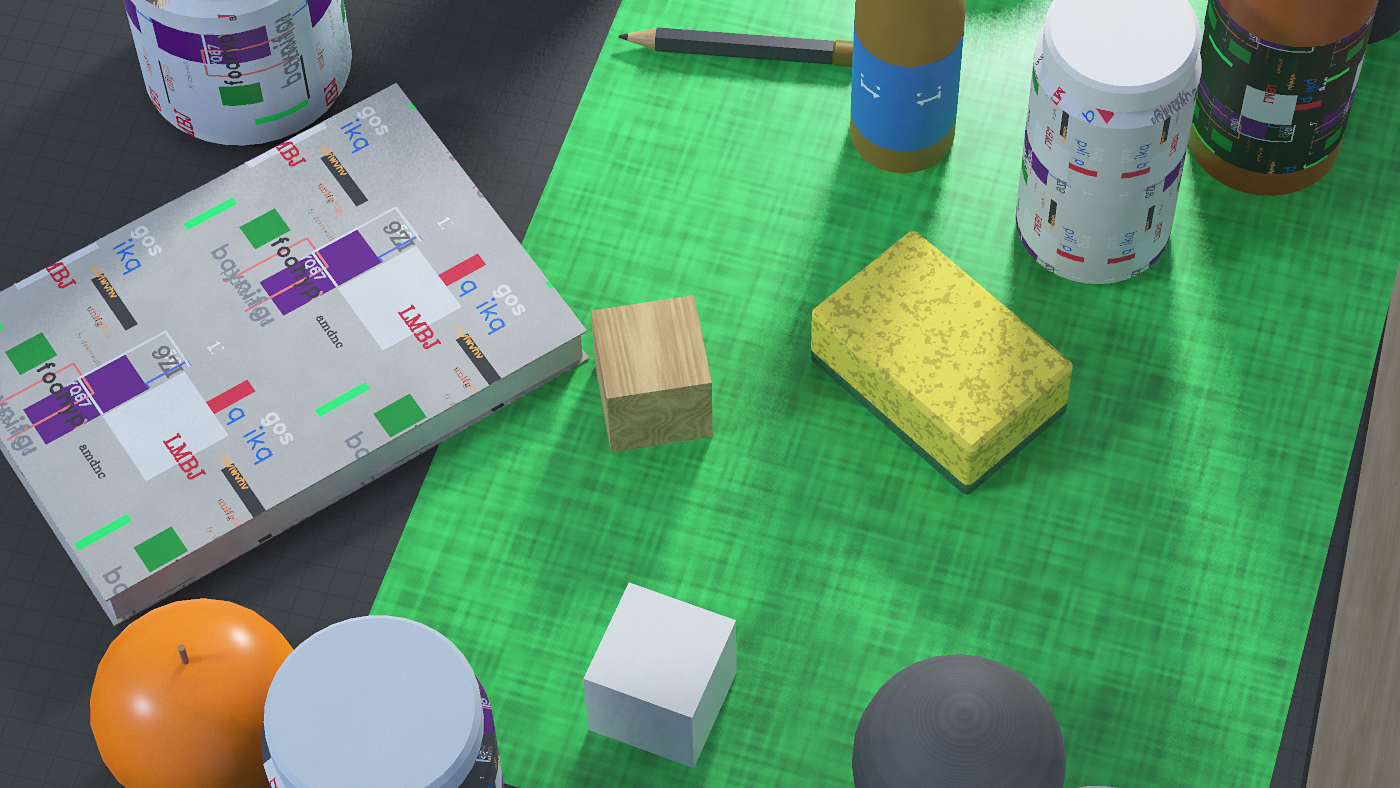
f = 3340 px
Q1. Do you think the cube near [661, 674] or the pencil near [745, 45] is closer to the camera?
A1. The cube.

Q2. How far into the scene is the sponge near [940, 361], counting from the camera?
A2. 1.25m.

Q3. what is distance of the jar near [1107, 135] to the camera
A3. 1.22m.

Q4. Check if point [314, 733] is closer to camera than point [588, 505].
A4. Yep.

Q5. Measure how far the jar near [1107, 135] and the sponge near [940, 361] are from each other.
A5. 0.11m.

